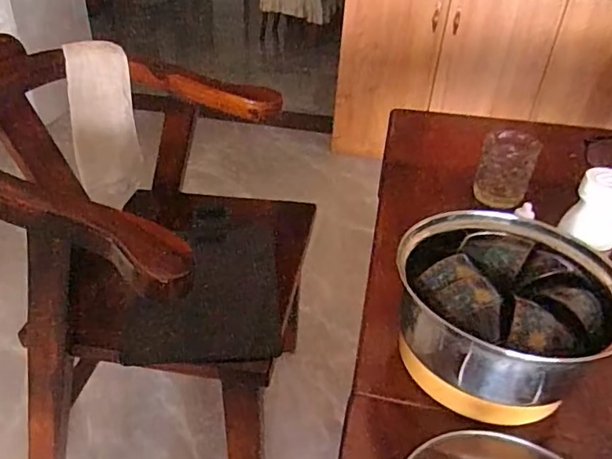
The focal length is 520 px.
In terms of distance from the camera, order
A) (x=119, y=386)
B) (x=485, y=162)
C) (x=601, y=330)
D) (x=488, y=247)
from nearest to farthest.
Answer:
(x=601, y=330), (x=488, y=247), (x=485, y=162), (x=119, y=386)

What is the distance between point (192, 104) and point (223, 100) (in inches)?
2.54

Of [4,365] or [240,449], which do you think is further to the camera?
[4,365]

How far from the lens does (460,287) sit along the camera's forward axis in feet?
1.280

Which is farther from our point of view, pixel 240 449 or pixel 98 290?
pixel 240 449

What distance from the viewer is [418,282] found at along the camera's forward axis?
401mm

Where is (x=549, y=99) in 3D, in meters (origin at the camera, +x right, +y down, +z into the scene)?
(0.927, -0.499, 2.107)

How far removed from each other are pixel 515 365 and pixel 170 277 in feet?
1.302

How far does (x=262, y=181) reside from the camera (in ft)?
6.778

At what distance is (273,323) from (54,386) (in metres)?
0.387

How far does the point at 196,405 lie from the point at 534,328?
0.954 metres

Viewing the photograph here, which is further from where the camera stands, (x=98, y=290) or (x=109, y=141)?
(x=109, y=141)

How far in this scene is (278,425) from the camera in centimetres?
117.5

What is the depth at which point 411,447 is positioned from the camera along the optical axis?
380 mm

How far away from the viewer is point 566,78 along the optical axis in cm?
207.0

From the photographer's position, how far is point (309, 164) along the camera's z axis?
211.9 cm

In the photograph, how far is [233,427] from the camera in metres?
0.905

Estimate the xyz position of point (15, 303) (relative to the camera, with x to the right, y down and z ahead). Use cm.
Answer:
(-82.8, 21.1, 142.4)

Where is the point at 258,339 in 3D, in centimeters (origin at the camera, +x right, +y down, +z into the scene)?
(-7.7, 17.3, 82.0)

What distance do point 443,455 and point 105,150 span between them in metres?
0.902

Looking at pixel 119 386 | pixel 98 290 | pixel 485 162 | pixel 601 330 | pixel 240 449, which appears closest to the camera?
pixel 601 330

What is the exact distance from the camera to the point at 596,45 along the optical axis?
1.999m

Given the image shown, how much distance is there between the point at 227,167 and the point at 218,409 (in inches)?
44.89
